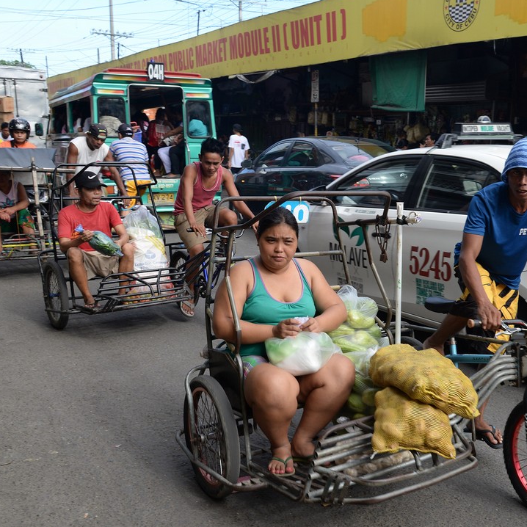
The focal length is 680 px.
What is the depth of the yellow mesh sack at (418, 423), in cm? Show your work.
Edge pixels: (373, 433), (452, 433)
True span: about 33.4 cm
Span in the image = 452 - 373 = 79 px
Depth = focal length * true span / span in the image = 680 * 33.4 / 79 = 287.5 cm
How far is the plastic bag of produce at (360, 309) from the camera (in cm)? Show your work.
Edge pixels: (352, 286), (352, 328)
True span: about 23.6 cm
Span in the image = 328 - 286 = 42 px
Depth = focal length * true span / span in the image = 680 * 23.6 / 42 = 382.1 cm
